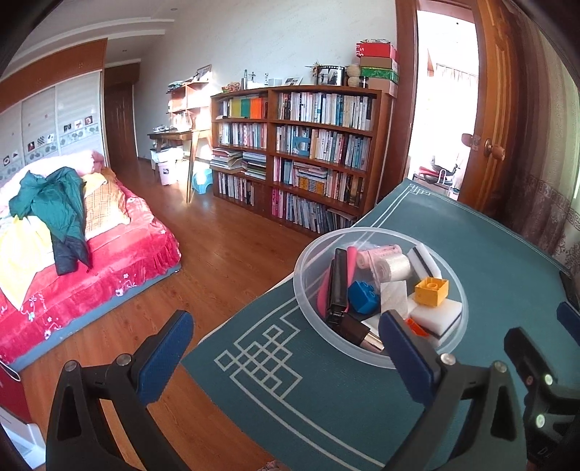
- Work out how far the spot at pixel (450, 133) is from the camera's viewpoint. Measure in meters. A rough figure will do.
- It's about 1.82 meters away.
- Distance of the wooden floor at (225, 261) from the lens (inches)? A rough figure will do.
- It's roughly 55 inches from the lens.
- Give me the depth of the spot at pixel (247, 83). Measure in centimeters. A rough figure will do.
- The spot at pixel (247, 83) sits about 148 centimeters away.
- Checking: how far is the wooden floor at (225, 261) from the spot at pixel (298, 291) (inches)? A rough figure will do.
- It comes to 48 inches.
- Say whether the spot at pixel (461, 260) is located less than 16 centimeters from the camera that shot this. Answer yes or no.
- no
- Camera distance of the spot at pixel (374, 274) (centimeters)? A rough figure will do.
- Roughly 26 centimeters from the viewpoint.
